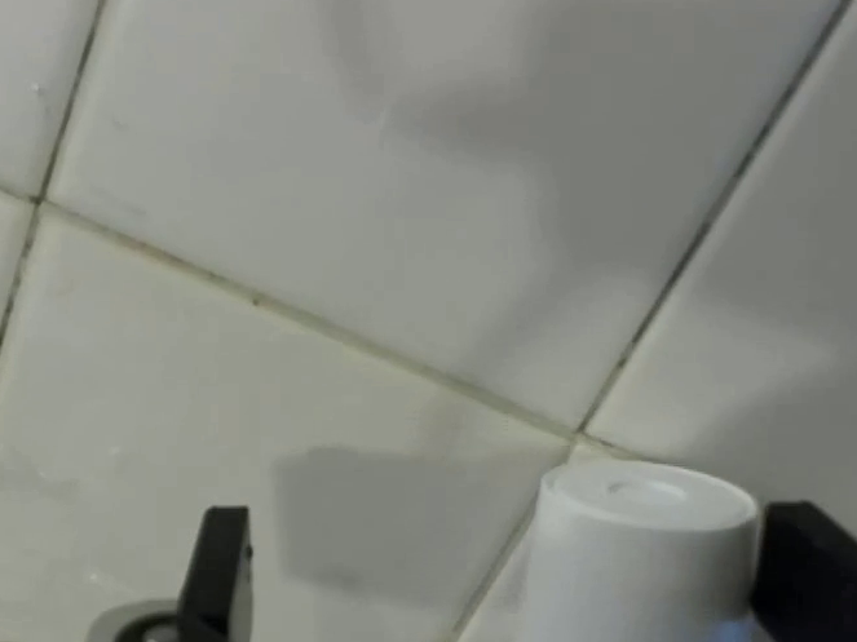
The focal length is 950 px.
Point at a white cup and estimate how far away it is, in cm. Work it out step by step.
Position in the image: (632, 609)
Endpoints: (520, 599), (749, 603)
Size in the image = √((749 - 520)² + (603 - 599)²) = 229 px
Real size ≈ 3.8 cm
Depth = focal length · real size / size in the image = 950 · 3.8 / 229 = 15.8 cm
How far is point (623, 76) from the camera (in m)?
0.156
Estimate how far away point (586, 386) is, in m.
0.179
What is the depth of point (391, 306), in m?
0.175
